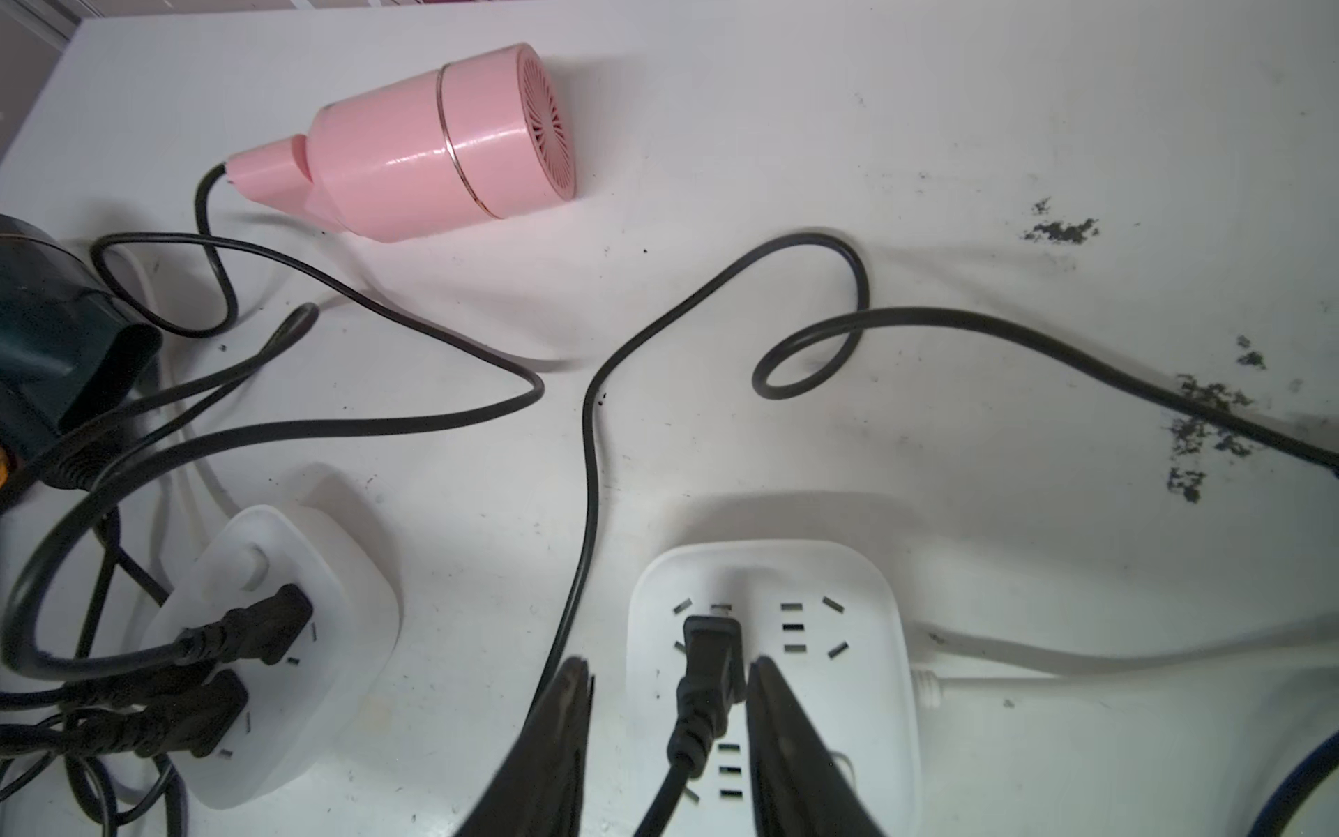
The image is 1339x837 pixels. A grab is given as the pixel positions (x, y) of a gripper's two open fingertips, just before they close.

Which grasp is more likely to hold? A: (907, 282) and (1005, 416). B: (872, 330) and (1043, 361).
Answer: A

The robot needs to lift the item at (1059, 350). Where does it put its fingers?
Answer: [[958, 305], [973, 386]]

